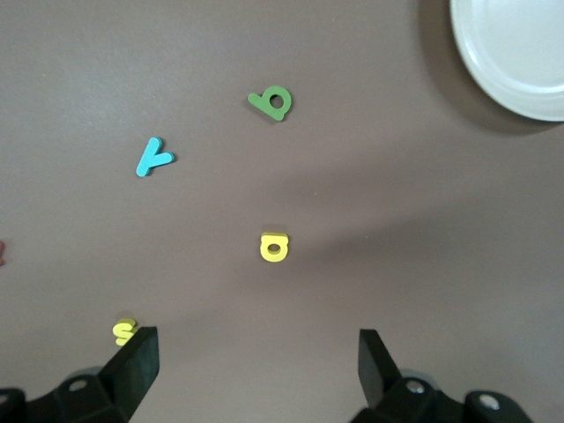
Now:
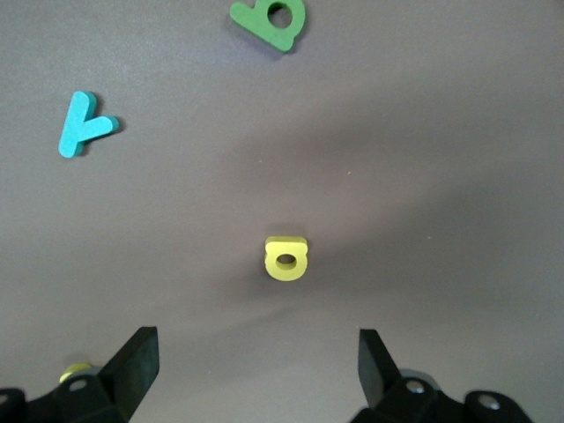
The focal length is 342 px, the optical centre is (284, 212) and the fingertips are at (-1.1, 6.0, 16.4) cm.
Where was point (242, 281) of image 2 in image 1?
[244, 261]
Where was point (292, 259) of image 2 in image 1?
[278, 247]
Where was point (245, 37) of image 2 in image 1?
[255, 111]
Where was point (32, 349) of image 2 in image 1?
[95, 307]
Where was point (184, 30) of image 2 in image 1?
[219, 105]
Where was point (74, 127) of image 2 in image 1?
[148, 158]
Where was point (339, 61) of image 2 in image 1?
[311, 127]
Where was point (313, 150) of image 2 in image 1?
[294, 179]
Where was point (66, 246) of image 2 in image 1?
[130, 234]
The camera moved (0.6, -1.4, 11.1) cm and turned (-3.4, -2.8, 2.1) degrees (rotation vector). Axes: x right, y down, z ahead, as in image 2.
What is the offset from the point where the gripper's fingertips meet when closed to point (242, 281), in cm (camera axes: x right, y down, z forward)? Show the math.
In image 1: (244, 261)
Lens distortion: small
Without the rotation = (244, 261) rotated by (3.4, 2.8, -2.1) degrees = (263, 241)
Parallax in y = 241 - 281 = -40 px
Pixels from centre = 241 - 212 = 29 px
Depth = (focal length * move down - pixels from centre * move ahead) / parallax = (342 * (-1.4) - 29 * 11.1) / (-40) = (-478.8 - 321.9) / (-40) = -800.7 / (-40) = 20.0 cm
Right of the camera = (x - centre x) * depth / focal length = (242 - 284) * 20.0 / 342 = -2.5 cm
Down from the camera = (y - centre y) * depth / focal length = (281 - 212) * 20.0 / 342 = 4.0 cm
From the fingertips = (right, down, depth) - fingertips = (-2.5, 4.0, 20.0) - (-1.1, 6.0, 16.4) = (-1.4, -2.0, 3.6) cm
Between the fingers? no
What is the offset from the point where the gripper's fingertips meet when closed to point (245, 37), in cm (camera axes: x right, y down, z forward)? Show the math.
In image 1: (255, 111)
Lens distortion: small
Without the rotation = (255, 111) rotated by (3.4, 2.8, -2.1) degrees = (267, 90)
Parallax in y = 90 - 37 = 53 px
Pixels from centre = 90 - 212 = -122 px
Depth = (focal length * move down - pixels from centre * move ahead) / parallax = (342 * (-1.4) - (-122) * 11.1) / 53 = (-478.8 - (-1354.2)) / 53 = 875.4 / 53 = 16.5 cm
Right of the camera = (x - centre x) * depth / focal length = (245 - 284) * 16.5 / 342 = -1.9 cm
Down from the camera = (y - centre y) * depth / focal length = (37 - 212) * 16.5 / 342 = -8.4 cm
From the fingertips = (right, down, depth) - fingertips = (-1.9, -8.4, 16.5) - (-1.1, 6.0, 16.4) = (-0.8, -14.4, 0.1) cm
Between the fingers? no
